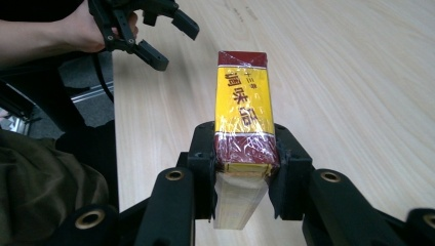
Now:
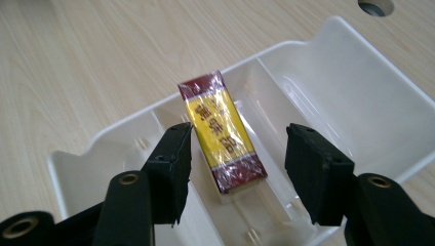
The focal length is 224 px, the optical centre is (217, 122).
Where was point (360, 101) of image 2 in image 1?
out of view
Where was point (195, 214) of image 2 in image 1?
out of view
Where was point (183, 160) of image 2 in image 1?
on the gripper
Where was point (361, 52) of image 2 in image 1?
out of view
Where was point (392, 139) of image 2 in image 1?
out of view
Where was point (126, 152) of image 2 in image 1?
out of view
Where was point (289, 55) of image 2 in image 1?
out of view
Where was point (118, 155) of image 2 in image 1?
out of view
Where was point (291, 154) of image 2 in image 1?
on the gripper
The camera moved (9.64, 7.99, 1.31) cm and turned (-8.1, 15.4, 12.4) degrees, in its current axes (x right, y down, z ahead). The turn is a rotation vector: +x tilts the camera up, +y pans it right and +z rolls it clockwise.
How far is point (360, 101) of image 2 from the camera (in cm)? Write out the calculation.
Match in image 1: out of view, so can't triangulate
Depth ≈ 19.8 cm
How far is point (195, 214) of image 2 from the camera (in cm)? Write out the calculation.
Match in image 1: out of view, so can't triangulate
Depth ≈ 20.1 cm
